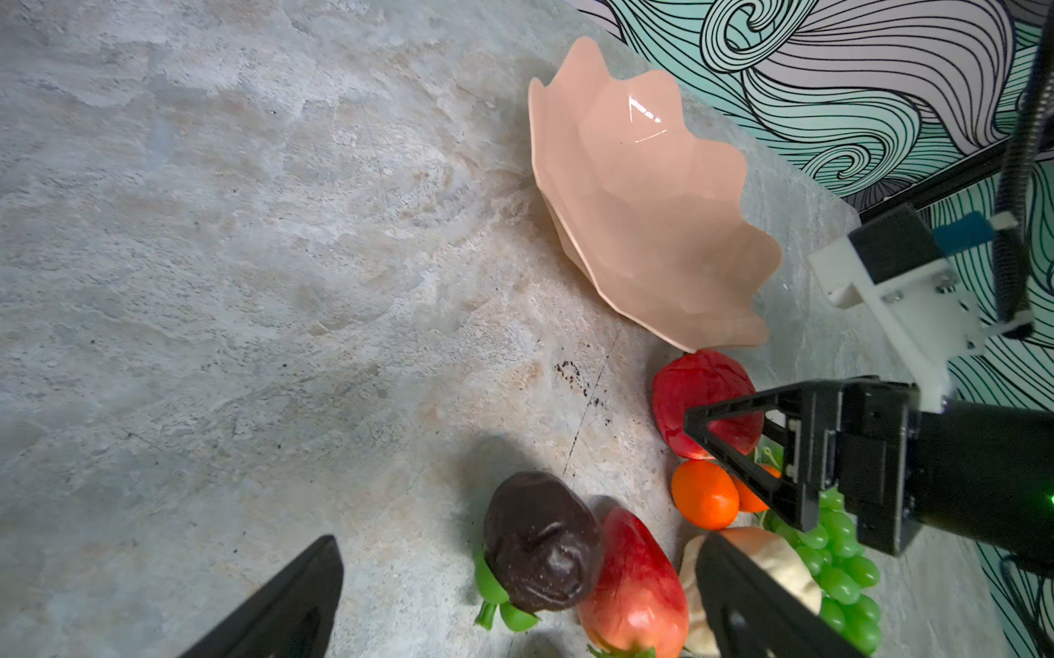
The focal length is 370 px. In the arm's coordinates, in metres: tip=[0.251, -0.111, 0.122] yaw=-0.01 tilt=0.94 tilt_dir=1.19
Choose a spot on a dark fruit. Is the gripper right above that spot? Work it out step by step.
Dark fruit: at (542, 547)
Going straight down, the gripper lands at: (412, 526)
Offset right in the picture ≈ 0.044 m
Offset up in the picture ≈ -0.007 m
Picture right, in the arm's axes = (cos(yaw), sin(yaw)) = (cos(-0.01), sin(-0.01)) = (1.000, -0.010)
Picture up, in the arm's axes = (-sin(yaw), cos(yaw)) = (0.010, 1.000)
Move = offset right × picture right + offset up × picture up = 0.044 × (1.000, -0.010) + (-0.007) × (0.010, 1.000) = (0.044, -0.007) m
Target = tip + move = (0.251, -0.111) + (0.044, -0.007) = (0.295, -0.118) m
Length of the move = √(0.044² + (-0.007)²) = 0.045 m
Lined up (within 0.02 m)? 0.045 ≥ 0.02, so no
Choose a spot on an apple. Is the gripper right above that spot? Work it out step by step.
Apple: at (701, 392)
Going straight down, the gripper lands at: (412, 526)
Offset right in the picture ≈ 0.177 m
Offset up in the picture ≈ 0.074 m
Picture right, in the arm's axes = (cos(yaw), sin(yaw)) = (cos(-0.01), sin(-0.01)) = (1.000, -0.010)
Picture up, in the arm's axes = (-sin(yaw), cos(yaw)) = (0.010, 1.000)
Move = offset right × picture right + offset up × picture up = 0.177 × (1.000, -0.010) + 0.074 × (0.010, 1.000) = (0.178, 0.072) m
Target = tip + move = (0.251, -0.111) + (0.178, 0.072) = (0.429, -0.039) m
Length of the move = √(0.178² + 0.072²) = 0.192 m
Lined up (within 0.02 m)? 0.192 ≥ 0.02, so no
